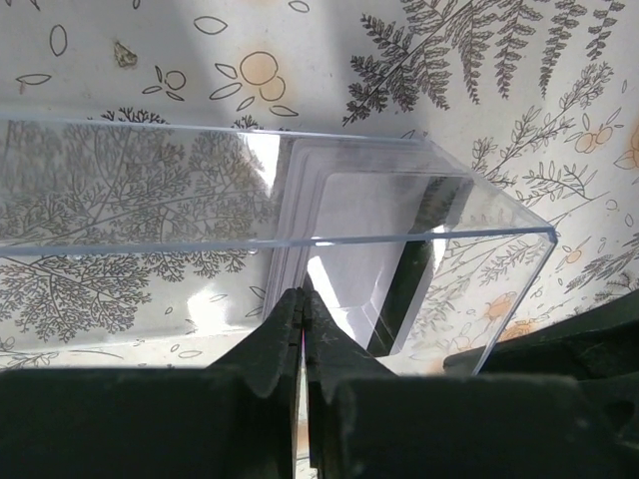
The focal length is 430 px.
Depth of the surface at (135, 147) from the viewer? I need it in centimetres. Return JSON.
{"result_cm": 12.8}
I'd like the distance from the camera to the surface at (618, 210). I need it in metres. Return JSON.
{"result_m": 0.230}
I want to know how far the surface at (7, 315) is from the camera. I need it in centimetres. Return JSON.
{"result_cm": 14.6}
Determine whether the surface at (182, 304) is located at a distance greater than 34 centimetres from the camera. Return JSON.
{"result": false}
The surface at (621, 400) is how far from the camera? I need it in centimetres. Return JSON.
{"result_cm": 9.0}
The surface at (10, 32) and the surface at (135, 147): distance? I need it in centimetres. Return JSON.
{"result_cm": 4.0}
